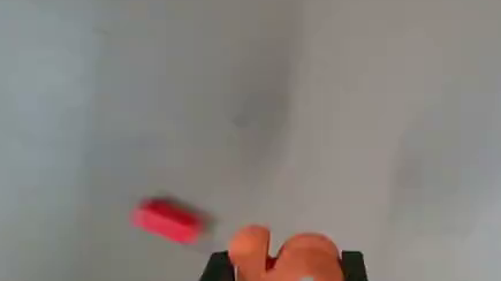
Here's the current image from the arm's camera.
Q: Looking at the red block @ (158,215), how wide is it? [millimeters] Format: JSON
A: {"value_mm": 18}
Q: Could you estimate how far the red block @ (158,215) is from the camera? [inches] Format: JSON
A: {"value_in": 9}
